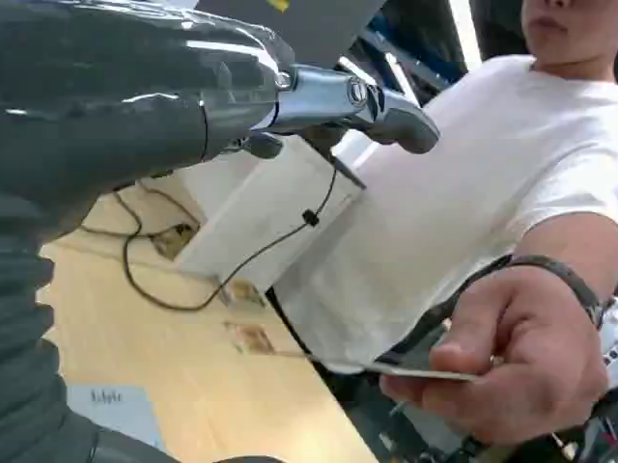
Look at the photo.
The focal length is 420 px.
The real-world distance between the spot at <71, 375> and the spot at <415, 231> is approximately 51.3cm.
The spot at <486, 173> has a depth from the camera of 62.3cm.
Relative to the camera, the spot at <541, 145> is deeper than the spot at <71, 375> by 26.5cm.
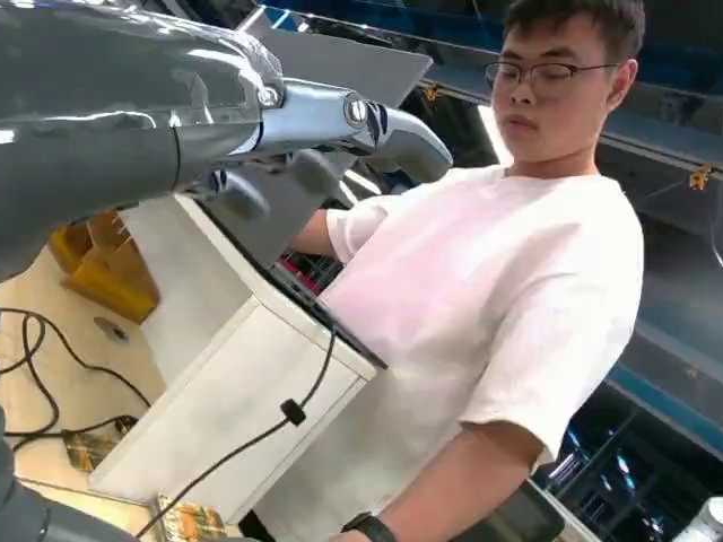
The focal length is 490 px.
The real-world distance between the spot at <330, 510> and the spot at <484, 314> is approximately 30.7cm.
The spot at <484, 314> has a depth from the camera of 57.4cm.
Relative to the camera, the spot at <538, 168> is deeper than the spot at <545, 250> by 8.7cm.
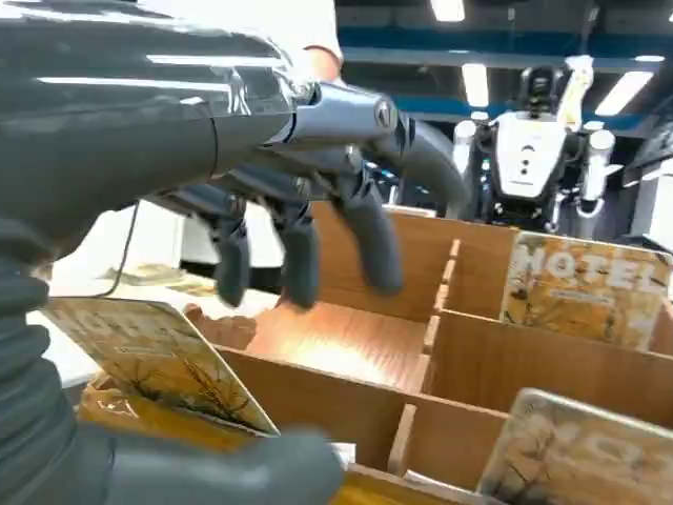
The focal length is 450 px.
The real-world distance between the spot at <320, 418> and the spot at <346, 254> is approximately 13.2cm.
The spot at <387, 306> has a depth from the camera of 27.2cm.
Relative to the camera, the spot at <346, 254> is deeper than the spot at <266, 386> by 11.4cm.
